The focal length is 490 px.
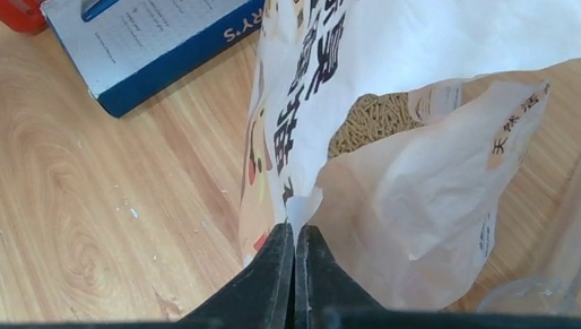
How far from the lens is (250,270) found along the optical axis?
0.105 m

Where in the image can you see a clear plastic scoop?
(577, 223)

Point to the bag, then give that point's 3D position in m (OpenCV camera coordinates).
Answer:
(452, 36), at (0.033, -0.026, 0.100)

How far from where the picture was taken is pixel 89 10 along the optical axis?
1.268 ft

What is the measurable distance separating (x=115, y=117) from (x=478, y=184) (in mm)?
298

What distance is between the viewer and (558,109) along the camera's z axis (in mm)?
335

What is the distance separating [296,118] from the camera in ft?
0.503

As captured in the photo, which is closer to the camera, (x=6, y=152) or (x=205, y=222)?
(x=205, y=222)

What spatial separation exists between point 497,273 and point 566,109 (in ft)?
0.420

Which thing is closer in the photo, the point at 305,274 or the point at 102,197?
the point at 305,274

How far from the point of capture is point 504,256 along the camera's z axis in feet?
0.992

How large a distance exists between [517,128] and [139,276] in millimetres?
265

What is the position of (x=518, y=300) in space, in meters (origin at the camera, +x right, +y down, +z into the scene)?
(0.139, 0.083, 0.291)

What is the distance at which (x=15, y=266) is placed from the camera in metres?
0.347

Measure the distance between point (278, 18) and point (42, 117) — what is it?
275 mm

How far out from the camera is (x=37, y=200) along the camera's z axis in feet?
1.201

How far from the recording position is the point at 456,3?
0.322ft

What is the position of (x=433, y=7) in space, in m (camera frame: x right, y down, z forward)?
(0.029, -0.032, 0.099)

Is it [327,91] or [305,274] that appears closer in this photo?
[305,274]
